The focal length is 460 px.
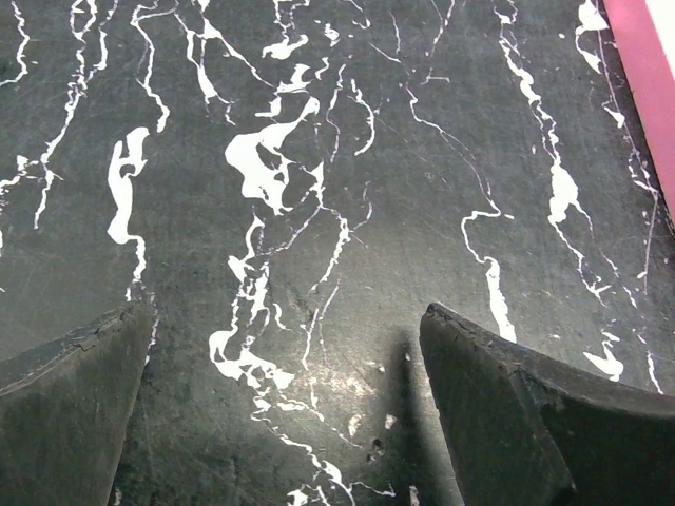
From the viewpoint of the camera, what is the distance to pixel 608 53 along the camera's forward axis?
0.233m

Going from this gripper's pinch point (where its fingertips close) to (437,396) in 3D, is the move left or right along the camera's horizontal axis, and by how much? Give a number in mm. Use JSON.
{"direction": "right", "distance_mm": 47}

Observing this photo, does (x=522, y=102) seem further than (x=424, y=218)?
Yes

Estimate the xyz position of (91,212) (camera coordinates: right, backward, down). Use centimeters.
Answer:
(-9.4, -16.4, -1.5)

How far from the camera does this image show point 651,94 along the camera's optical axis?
0.216 m

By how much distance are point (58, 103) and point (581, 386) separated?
206 millimetres

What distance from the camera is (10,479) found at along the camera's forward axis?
7.0cm

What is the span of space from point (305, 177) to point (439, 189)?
2.14 inches

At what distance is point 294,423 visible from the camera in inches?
5.80

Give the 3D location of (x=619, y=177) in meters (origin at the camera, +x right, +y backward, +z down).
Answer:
(0.119, -0.205, -0.032)

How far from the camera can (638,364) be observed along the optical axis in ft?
0.565

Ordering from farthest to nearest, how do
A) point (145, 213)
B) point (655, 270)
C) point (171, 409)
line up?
1. point (655, 270)
2. point (145, 213)
3. point (171, 409)

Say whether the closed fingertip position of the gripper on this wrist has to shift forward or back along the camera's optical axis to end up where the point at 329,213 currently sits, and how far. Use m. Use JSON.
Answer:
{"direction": "forward", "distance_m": 0.030}

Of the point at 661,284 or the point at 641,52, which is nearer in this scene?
the point at 661,284

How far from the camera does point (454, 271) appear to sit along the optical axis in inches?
6.94

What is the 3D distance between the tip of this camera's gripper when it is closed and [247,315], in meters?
0.018

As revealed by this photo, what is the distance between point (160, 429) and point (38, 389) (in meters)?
0.069

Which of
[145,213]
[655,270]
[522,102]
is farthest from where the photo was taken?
[522,102]

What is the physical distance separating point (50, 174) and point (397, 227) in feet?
0.451

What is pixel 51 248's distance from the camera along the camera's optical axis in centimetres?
15.7

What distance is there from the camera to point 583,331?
0.571 ft

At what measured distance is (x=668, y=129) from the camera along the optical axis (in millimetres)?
205

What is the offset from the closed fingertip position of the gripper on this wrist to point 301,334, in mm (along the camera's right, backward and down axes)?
(5, -11, 9)

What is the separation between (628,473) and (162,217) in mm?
154

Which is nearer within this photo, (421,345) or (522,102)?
(421,345)

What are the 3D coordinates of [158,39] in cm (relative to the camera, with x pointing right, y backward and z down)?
(-8.2, -20.1, -9.8)

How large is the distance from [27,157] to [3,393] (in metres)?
0.135
